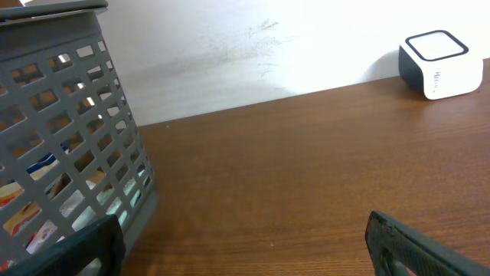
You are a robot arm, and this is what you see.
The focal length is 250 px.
[request] Is it a move to the right to line the TCP up with the grey plastic lattice basket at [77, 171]?
[reply] no
[request] Along the approach direction, how far must the gripper still advance to reach the grey plastic lattice basket? (Unit: inches) Number only.
[reply] 5.4
